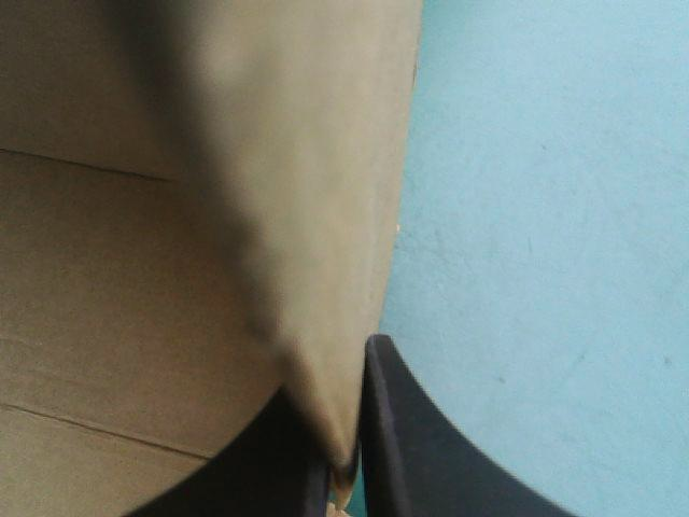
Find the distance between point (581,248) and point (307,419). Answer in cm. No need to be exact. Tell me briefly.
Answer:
The distance of point (581,248) from point (307,419) is about 21 centimetres.
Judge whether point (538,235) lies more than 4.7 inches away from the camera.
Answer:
yes
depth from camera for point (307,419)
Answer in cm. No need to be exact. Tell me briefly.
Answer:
From the lens, point (307,419) is about 8 centimetres away.
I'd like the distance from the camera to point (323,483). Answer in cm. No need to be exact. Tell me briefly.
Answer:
From the viewpoint of this photo, point (323,483) is 7 centimetres away.
